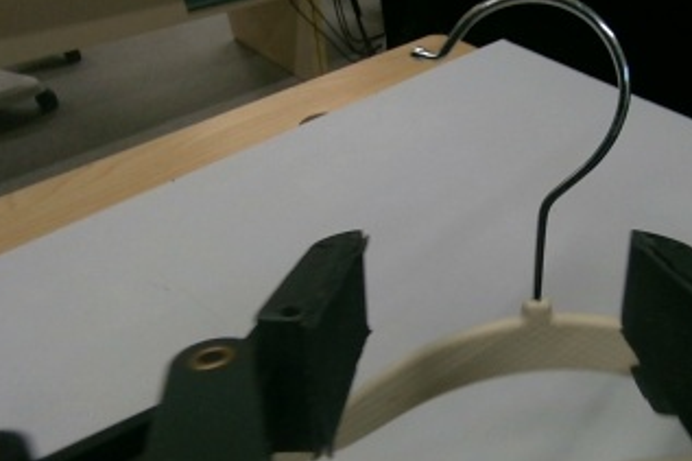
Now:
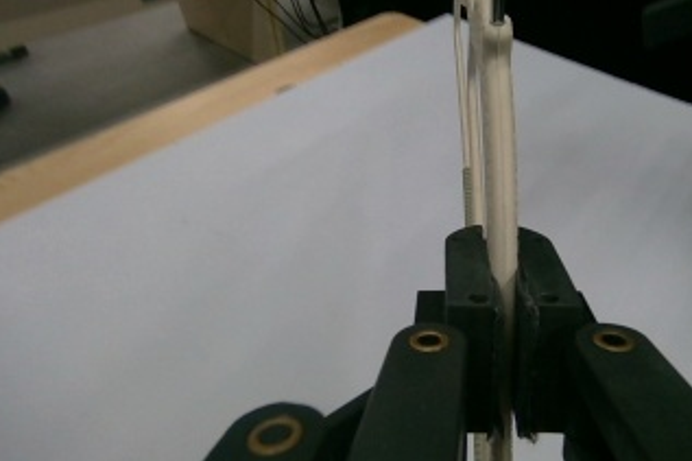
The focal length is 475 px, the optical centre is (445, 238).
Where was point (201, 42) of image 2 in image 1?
[246, 53]
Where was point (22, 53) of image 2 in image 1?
[76, 57]
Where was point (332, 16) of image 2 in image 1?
[378, 32]
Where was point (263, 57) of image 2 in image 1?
[303, 74]
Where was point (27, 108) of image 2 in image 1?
[74, 111]
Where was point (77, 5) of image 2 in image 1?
[124, 14]
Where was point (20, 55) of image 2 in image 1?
[73, 60]
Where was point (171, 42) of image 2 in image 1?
[217, 52]
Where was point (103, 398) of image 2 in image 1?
out of view
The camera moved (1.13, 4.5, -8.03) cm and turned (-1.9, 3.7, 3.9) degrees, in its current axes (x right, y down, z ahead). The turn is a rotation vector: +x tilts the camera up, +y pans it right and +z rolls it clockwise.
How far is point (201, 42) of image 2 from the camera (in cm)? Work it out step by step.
In image 1: (246, 53)
Lens distortion: small
With the camera's turn undone = (246, 53) rotated by (1.9, -3.7, -3.9) degrees = (193, 44)
Parallax in x = 193 - 201 = -8 px, too small to triangulate
Estimated depth ≈ 181.6 cm
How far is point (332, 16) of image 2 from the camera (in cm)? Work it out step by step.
In image 1: (378, 32)
Lens distortion: small
With the camera's turn undone = (378, 32) rotated by (1.9, -3.7, -3.9) degrees = (330, 17)
Parallax in x = 330 - 332 = -2 px, too small to triangulate
Estimated depth ≈ 187.6 cm
